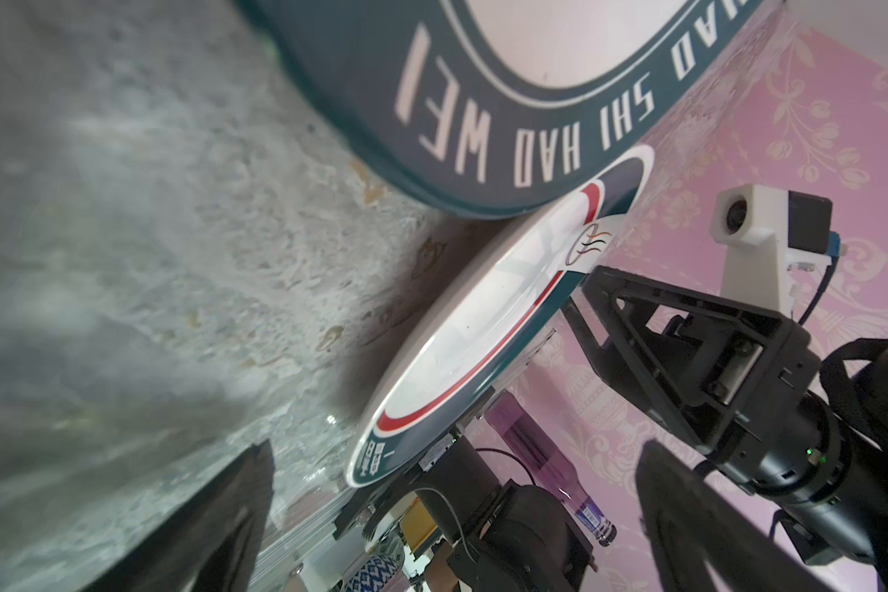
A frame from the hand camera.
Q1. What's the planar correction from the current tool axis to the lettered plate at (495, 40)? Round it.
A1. right 1 cm, up 9 cm

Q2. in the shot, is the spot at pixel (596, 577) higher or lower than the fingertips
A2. lower

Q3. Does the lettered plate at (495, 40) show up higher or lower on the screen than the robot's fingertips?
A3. higher

